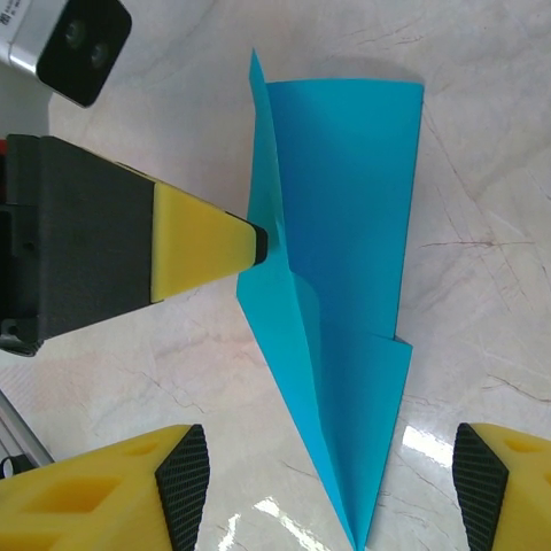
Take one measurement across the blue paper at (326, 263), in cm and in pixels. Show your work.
True span ≈ 16.7 cm
Edges: (317, 471), (335, 80)
Span in pixels = √((335 - 317)² + (471 - 80)²) = 391 px
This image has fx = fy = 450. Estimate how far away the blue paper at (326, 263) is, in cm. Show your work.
Depth = focal length × true span / span in pixels = 450 × 16.7 / 391 = 19.2 cm
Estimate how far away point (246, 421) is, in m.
0.240
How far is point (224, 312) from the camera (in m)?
0.249
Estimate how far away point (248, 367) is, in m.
0.237
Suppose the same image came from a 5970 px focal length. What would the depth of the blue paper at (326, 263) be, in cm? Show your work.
Depth = focal length × true span / span in pixels = 5970 × 16.7 / 391 = 255.0 cm
